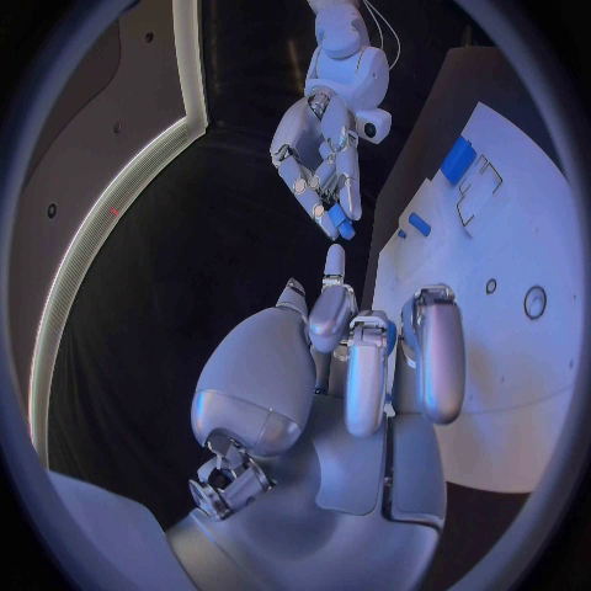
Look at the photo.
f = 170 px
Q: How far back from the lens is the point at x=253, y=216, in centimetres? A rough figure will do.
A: 83 centimetres or so.
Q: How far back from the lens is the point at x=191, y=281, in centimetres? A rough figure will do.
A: 70 centimetres or so.
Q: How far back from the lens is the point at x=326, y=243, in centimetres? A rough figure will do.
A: 80 centimetres or so.
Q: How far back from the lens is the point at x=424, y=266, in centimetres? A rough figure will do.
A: 21 centimetres or so.
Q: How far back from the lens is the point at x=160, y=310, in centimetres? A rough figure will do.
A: 63 centimetres or so.
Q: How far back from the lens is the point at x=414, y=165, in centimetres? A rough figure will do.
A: 33 centimetres or so.
